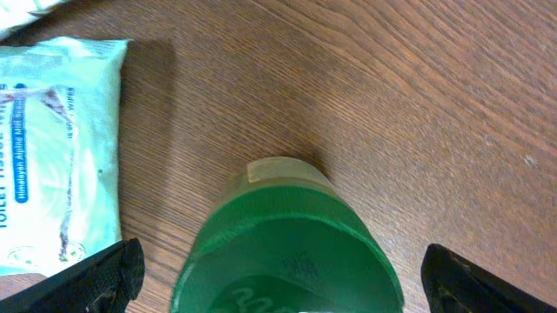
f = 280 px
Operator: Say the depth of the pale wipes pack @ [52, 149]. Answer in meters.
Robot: approximately 0.118m
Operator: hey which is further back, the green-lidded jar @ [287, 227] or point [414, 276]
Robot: point [414, 276]
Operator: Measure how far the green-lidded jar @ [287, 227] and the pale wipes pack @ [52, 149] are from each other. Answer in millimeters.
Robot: approximately 109mm
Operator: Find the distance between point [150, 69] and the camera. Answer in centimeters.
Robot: approximately 14.6cm
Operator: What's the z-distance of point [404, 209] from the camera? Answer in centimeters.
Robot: approximately 16.4cm
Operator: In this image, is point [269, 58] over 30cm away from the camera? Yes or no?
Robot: no
